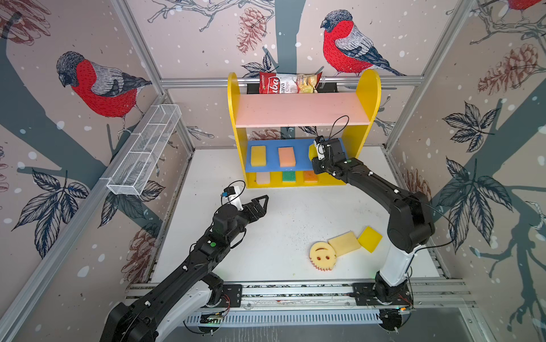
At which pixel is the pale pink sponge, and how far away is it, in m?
(262, 177), 1.048 m
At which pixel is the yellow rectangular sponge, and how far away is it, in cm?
(258, 155), 97.6 cm
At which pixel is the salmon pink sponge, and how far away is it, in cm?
(287, 156), 96.7 cm
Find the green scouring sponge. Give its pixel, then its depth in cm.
(288, 176), 106.7 cm
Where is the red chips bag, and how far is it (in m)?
(269, 83), 0.877 m
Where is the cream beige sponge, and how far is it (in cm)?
(345, 243), 85.8 cm
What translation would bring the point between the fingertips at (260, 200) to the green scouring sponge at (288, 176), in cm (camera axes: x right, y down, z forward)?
12.1, -7.5, 27.4
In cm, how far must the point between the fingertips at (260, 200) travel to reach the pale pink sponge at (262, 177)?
26.4
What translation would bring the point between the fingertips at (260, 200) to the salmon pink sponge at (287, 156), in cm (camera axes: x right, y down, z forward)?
11.0, -17.6, 17.4
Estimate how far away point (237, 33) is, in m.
0.826
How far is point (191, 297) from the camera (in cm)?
57.5
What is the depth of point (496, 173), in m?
0.647
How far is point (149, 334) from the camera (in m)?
0.395
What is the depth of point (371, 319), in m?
0.706
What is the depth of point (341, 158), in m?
0.722
